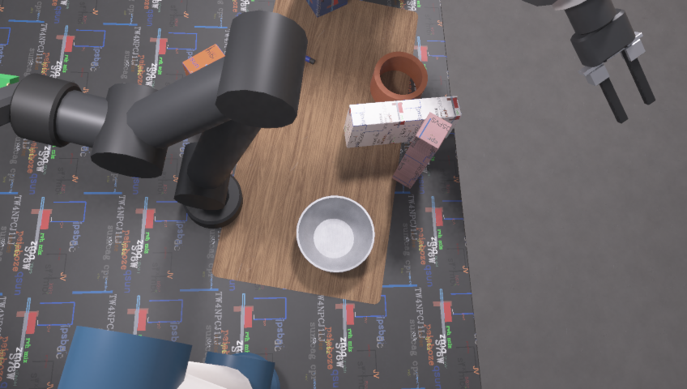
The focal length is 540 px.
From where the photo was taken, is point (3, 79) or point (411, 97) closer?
point (3, 79)

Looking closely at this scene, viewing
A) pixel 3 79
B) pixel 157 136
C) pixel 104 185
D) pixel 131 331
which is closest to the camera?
pixel 157 136

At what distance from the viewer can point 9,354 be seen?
0.796 m

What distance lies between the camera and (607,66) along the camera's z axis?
6.216 feet

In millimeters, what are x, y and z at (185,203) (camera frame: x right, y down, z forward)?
(-227, 12, 781)

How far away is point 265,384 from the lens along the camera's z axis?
62.6 cm

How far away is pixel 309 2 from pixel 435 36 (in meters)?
0.249

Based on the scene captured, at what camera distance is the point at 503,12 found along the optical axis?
75.54 inches

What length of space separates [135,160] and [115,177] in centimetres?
38.8

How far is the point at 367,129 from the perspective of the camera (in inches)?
34.90

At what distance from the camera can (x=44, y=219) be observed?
86.1cm

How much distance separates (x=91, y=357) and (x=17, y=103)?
309 mm

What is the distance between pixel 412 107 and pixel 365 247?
24.0 cm

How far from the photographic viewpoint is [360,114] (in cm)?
87.3

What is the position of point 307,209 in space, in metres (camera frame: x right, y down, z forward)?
(-0.058, 0.024, 0.871)

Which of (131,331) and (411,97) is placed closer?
(131,331)

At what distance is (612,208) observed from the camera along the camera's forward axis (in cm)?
173.0
